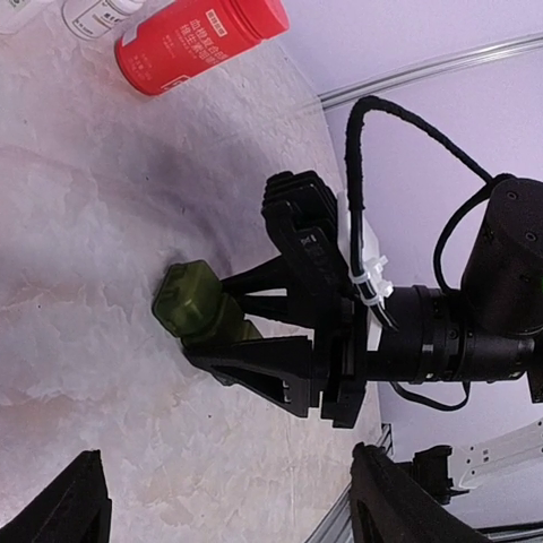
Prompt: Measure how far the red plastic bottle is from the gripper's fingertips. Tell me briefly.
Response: The fingertips are 0.226 meters from the red plastic bottle.

